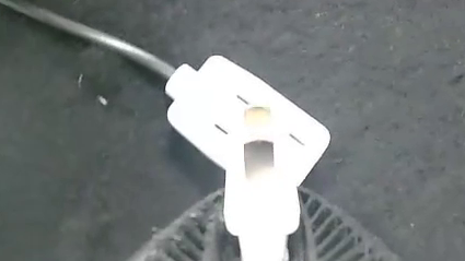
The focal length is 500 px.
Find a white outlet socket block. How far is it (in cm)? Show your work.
Location: (211, 95)
Edges: (213, 161), (268, 85)
Span in pixels = √((268 − 213)² + (161 − 85)²) = 94 px
Real span ≈ 3.1 cm
Depth = focal length × real span ÷ span in pixels = 500 × 3.1 ÷ 94 = 16.5 cm
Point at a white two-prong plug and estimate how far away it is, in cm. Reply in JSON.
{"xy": [245, 132], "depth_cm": 10.6}
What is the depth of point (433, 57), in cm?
19.7
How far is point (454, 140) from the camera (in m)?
0.193
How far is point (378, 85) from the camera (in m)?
0.191
